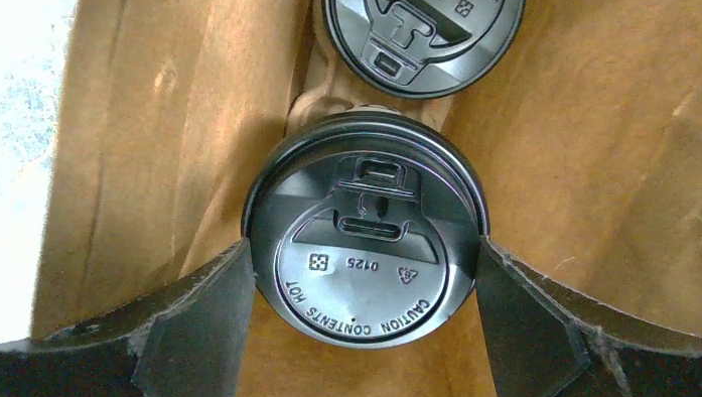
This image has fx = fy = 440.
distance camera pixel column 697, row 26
12.7 centimetres.
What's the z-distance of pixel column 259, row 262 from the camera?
Estimated at 14.7 centimetres.
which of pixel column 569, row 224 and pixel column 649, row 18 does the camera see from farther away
It's pixel column 569, row 224.
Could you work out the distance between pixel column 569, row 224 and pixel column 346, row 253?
Looks like 9.2 centimetres.
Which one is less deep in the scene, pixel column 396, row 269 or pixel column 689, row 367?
Pixel column 689, row 367 is closer to the camera.
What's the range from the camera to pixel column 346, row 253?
Roughly 14.5 centimetres from the viewpoint.
